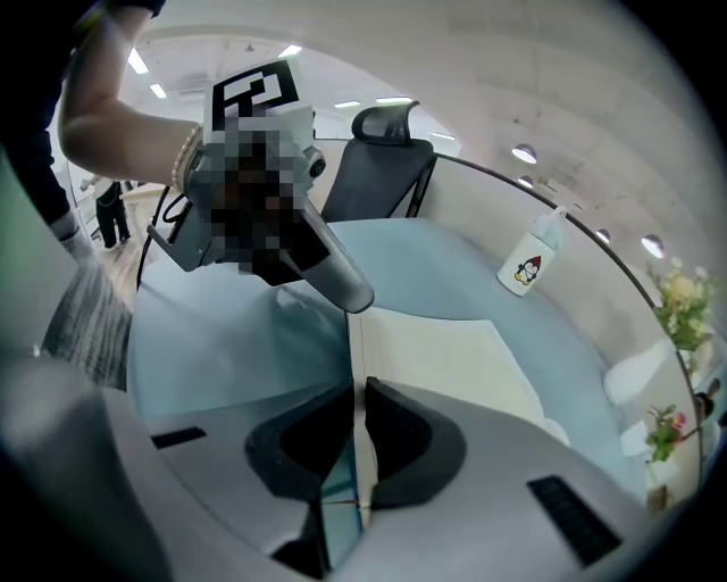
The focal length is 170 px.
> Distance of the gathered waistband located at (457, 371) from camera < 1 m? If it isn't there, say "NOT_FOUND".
NOT_FOUND
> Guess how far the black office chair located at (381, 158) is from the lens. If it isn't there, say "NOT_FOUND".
0.537 m
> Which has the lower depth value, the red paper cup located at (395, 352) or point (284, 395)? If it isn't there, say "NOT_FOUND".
NOT_FOUND
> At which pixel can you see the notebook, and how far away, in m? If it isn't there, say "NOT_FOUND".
(443, 359), 0.154 m
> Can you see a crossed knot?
No
